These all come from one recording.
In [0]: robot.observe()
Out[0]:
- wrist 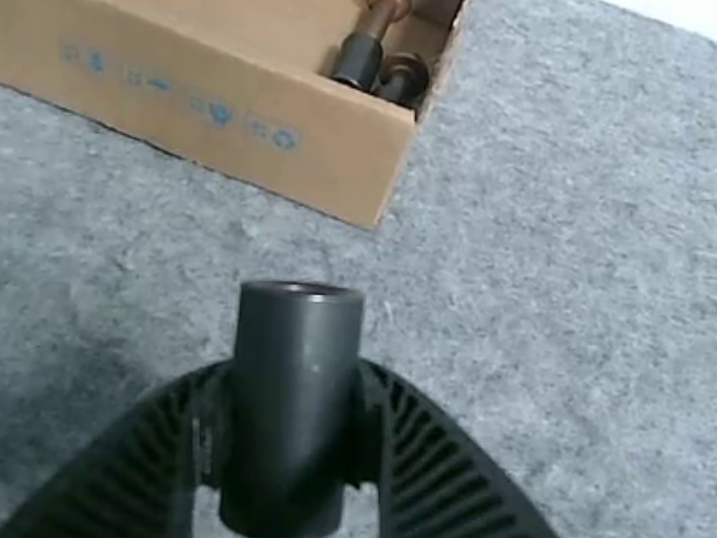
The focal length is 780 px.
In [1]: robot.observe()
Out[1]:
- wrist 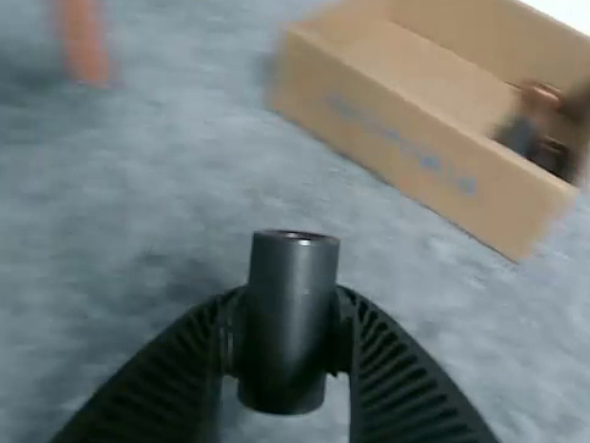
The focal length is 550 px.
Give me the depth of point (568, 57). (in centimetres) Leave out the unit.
33.3
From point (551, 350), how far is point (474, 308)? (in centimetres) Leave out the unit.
3.6
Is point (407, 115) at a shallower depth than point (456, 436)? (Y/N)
N
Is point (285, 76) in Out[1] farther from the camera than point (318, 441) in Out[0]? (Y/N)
Y
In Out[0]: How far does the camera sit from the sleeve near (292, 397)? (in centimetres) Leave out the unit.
11.7
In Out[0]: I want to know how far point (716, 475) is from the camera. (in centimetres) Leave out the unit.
24.3
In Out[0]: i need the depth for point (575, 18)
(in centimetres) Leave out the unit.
41.1
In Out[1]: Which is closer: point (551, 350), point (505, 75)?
point (551, 350)
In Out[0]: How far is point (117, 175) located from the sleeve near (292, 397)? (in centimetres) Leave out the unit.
16.9
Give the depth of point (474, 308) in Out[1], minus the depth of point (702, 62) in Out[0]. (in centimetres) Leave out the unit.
-16.8
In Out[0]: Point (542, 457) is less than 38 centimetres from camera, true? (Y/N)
Y
